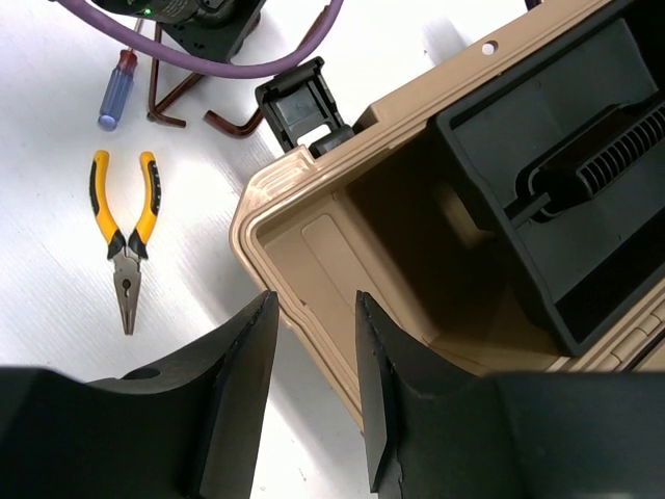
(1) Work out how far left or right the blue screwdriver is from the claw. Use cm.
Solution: 18.8 cm to the left
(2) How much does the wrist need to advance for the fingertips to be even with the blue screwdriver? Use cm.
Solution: 27.0 cm
